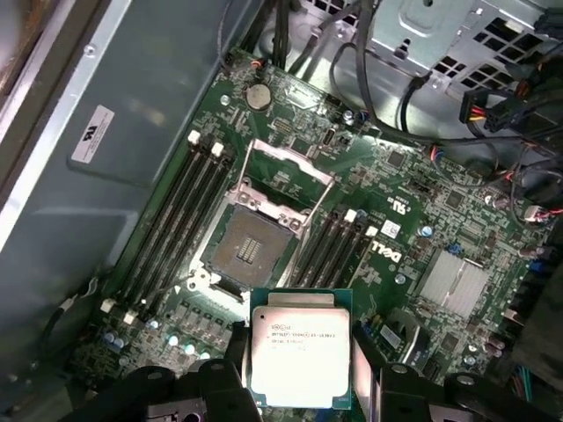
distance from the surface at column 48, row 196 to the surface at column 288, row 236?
They're about 167 mm apart.

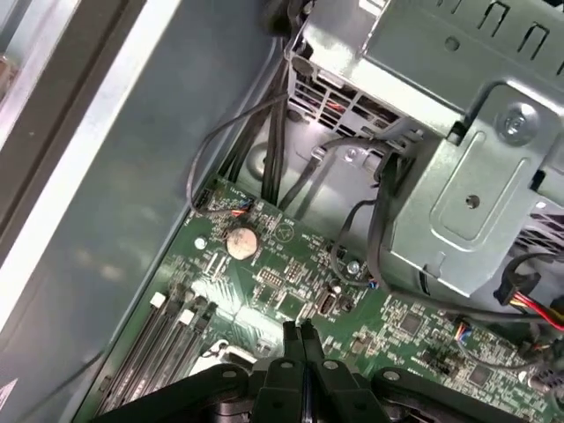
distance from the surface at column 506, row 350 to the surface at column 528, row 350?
They're about 13 mm apart.

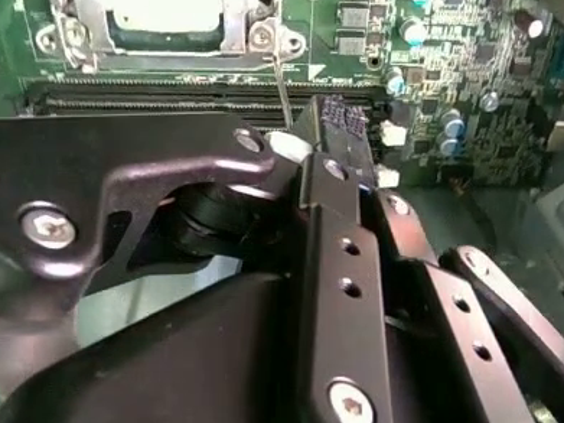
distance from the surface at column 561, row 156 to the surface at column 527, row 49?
They're about 50 mm apart.

